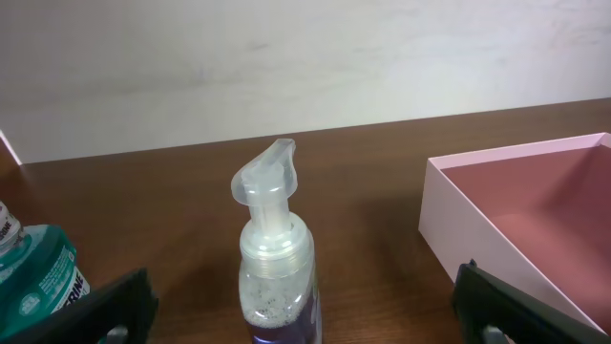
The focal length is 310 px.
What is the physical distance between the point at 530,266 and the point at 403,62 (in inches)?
18.55

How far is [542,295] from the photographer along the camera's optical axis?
7.13 inches

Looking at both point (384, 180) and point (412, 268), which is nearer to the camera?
point (412, 268)

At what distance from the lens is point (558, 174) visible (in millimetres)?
333

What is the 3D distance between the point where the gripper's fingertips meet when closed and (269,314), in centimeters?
8.7

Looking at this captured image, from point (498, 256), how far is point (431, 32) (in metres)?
0.467

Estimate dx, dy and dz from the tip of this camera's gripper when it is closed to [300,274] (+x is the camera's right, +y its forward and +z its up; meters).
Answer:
(-0.002, 0.076, -0.022)

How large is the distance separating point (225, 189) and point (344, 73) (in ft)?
1.007

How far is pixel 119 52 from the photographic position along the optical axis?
0.535m

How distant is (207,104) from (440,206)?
1.527 ft

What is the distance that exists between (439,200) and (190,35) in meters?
0.481

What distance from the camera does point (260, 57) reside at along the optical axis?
55.6 cm

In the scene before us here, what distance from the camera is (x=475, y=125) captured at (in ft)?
1.915

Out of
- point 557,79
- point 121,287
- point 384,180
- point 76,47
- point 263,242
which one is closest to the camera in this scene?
point 121,287

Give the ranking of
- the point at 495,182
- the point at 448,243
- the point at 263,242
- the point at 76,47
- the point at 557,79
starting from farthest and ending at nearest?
the point at 557,79 → the point at 76,47 → the point at 495,182 → the point at 448,243 → the point at 263,242

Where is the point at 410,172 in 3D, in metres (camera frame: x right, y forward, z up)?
(0.156, 0.462, 0.001)

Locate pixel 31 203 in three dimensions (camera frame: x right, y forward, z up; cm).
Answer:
(-43.9, 48.9, -4.8)

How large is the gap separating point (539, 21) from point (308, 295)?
0.661m

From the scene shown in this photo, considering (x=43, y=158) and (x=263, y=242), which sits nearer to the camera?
(x=263, y=242)

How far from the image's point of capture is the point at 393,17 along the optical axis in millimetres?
537

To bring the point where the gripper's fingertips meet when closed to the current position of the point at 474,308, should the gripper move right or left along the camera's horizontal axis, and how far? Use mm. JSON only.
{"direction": "right", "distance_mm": 47}

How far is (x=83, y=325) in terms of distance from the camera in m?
0.066

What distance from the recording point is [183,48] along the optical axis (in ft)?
1.770

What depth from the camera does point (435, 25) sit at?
0.547 m

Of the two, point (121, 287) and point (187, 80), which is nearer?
point (121, 287)

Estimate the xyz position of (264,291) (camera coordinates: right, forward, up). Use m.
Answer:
(-0.022, 0.166, -0.064)

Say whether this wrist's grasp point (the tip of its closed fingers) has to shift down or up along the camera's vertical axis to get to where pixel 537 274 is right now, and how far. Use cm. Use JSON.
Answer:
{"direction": "down", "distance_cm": 2.7}
